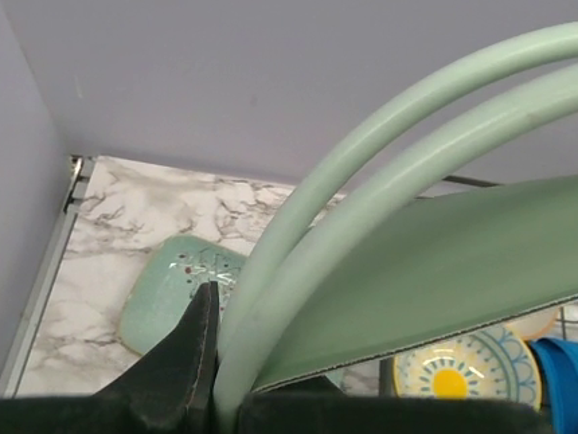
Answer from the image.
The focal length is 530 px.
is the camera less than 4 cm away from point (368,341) No.
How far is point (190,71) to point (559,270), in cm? roughly 44.2 cm
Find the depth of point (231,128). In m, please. Close to 0.543 m.
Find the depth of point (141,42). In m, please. 0.452 m.
